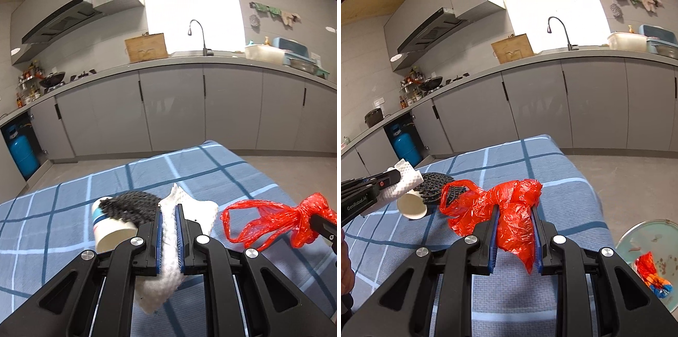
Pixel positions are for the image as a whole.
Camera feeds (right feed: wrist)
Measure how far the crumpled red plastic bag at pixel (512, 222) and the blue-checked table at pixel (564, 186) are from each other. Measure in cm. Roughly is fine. About 19 cm
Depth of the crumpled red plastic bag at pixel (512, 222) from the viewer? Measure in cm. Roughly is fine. About 10 cm
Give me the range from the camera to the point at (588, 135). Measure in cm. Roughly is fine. About 103 cm
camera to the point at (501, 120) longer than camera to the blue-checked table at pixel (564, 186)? Yep
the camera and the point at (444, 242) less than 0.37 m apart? Yep
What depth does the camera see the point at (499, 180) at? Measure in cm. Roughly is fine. About 33 cm
